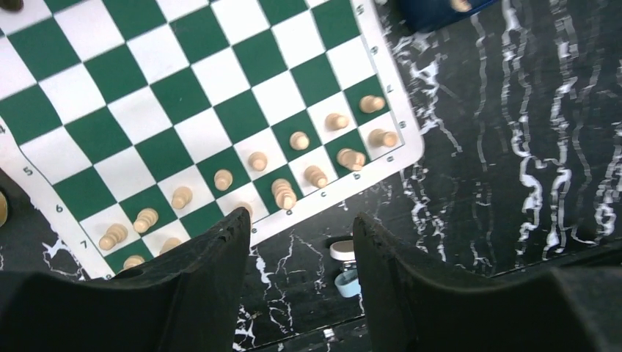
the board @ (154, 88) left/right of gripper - Left.
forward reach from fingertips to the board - 14.2 cm.
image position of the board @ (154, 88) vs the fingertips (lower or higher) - Higher.
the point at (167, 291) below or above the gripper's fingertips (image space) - Below.
